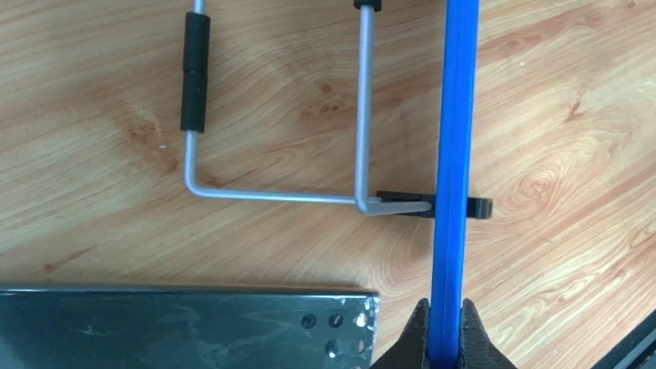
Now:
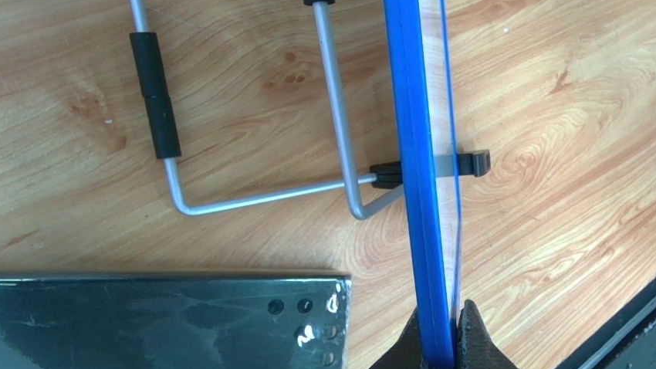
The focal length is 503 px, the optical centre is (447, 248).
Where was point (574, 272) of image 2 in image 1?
[587, 293]
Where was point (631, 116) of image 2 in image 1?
[640, 145]
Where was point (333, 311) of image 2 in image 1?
[361, 326]
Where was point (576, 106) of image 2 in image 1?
[588, 135]
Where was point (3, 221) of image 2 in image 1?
[66, 237]
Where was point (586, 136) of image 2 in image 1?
[598, 163]
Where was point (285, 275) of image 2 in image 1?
[316, 292]
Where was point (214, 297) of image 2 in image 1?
[252, 311]
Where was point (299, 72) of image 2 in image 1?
[333, 102]
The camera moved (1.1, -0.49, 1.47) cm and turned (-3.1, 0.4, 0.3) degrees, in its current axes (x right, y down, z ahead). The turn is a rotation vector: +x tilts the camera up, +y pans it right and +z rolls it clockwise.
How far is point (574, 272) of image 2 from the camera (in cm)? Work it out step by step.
Match in image 1: (587, 293)
Lens distortion: small
Corrected for the turn = (587, 293) rotated by (3.1, -0.4, -0.3) degrees = (583, 265)
Disparity in x = 583 - 574 = 9 px, too small to triangulate
Depth ≈ 39.8 cm
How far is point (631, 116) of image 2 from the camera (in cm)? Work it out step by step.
Match in image 1: (640, 145)
Lens distortion: small
Corrected for the turn = (640, 145) rotated by (3.1, -0.4, -0.3) degrees = (638, 116)
Disparity in x = 638 - 631 = 7 px, too small to triangulate
Depth ≈ 41.0 cm
